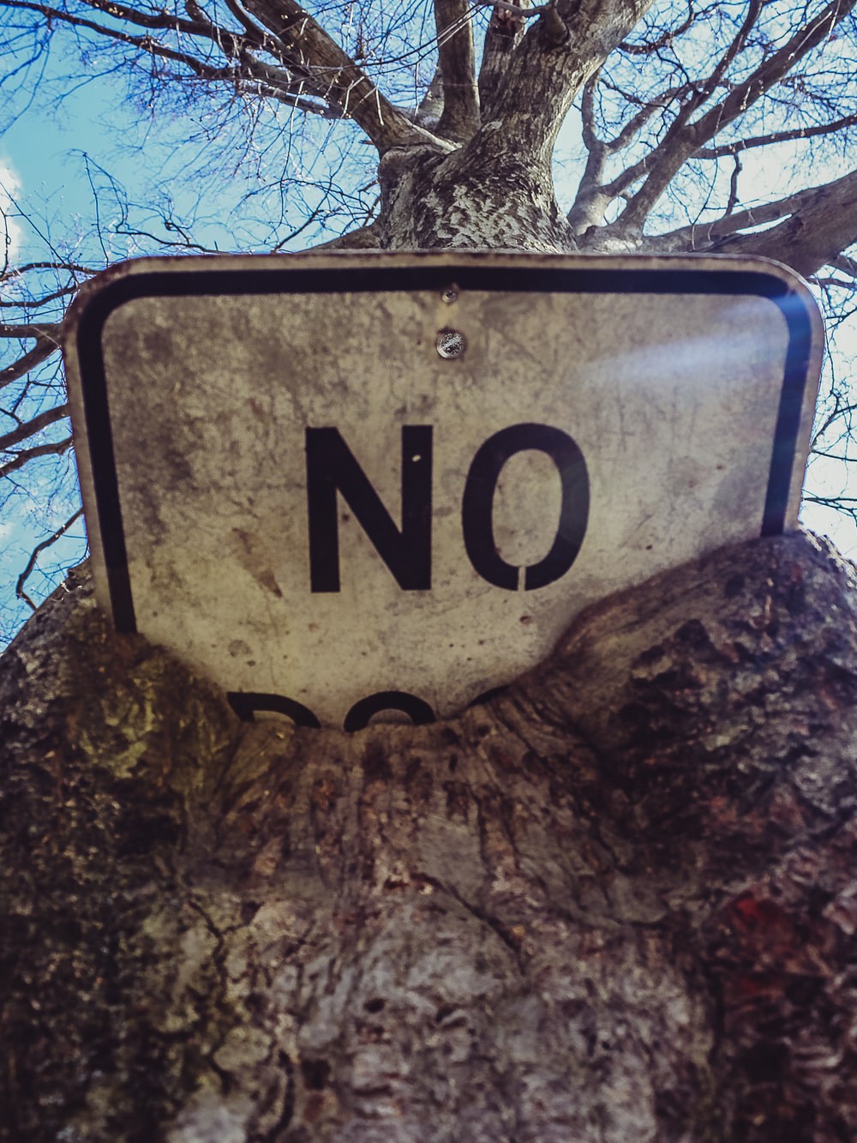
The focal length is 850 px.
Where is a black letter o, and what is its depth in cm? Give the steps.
Pixel: (485, 504)
Edge pixels: (510, 590), (538, 424)
Span in pixels = sqrt((538 - 510)**2 + (590 - 424)**2) = 168 px
Actual span ~ 7.1 cm
Depth = focal length * actual span / span in pixels = 850 * 7.1 / 168 = 35.9 cm
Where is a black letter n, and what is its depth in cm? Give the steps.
Pixel: (369, 508)
Edge pixels: (324, 429), (416, 590)
Span in pixels = sqrt((416 - 324)**2 + (590 - 429)**2) = 185 px
Actual span ~ 7.7 cm
Depth = focal length * actual span / span in pixels = 850 * 7.7 / 185 = 35.4 cm
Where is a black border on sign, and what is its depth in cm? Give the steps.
Pixel: (425, 281)
Edge pixels: (82, 378), (808, 321)
Span in pixels = sqrt((808 - 82)**2 + (378 - 321)**2) = 728 px
Actual span ~ 29.2 cm
Depth = focal length * actual span / span in pixels = 850 * 29.2 / 728 = 34.1 cm
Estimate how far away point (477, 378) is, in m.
0.34
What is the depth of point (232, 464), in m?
0.34
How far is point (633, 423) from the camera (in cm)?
35.4
